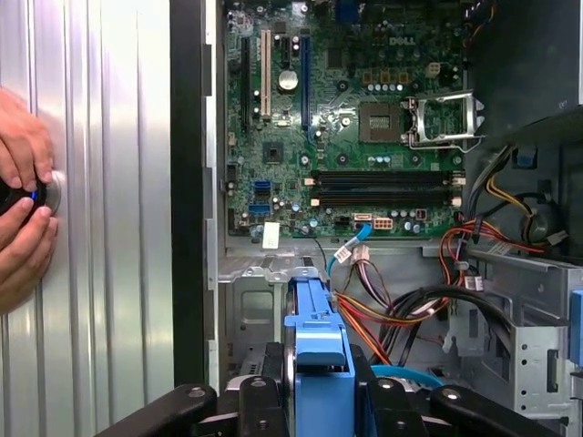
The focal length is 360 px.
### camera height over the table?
It's 38.6 cm up.

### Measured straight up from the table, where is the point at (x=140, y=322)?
It's 0.0 cm up.

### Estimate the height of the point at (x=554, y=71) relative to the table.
It's 12.9 cm up.

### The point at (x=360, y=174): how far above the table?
It's 1.8 cm up.

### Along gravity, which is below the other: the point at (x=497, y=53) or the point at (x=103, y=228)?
It's the point at (x=103, y=228).

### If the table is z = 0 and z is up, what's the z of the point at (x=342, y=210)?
It's 1.6 cm up.

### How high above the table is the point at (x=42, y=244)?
Its height is 2.5 cm.

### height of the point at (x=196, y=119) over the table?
It's 17.0 cm up.

